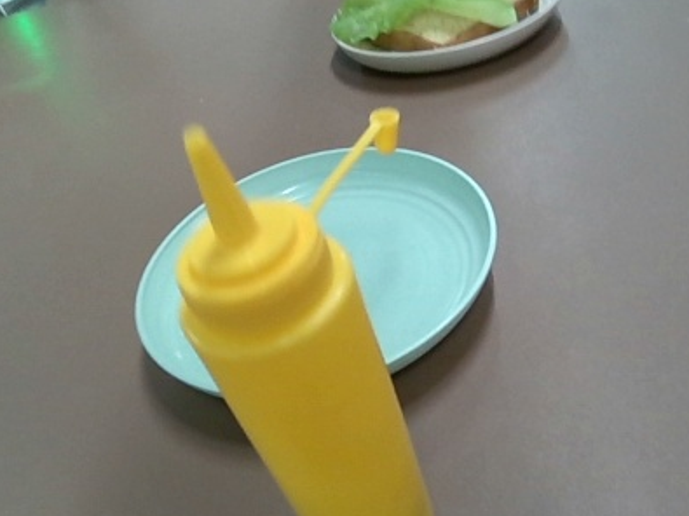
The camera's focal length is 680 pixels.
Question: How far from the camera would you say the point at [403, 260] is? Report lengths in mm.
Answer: About 368 mm.

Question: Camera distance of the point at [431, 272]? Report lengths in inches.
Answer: About 13.9 in.

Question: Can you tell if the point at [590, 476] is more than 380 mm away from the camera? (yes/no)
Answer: No.

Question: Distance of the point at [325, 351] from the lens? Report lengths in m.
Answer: About 0.158 m.

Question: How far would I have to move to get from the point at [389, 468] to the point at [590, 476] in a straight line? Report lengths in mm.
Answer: About 103 mm.

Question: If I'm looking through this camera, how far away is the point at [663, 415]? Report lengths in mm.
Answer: About 266 mm.

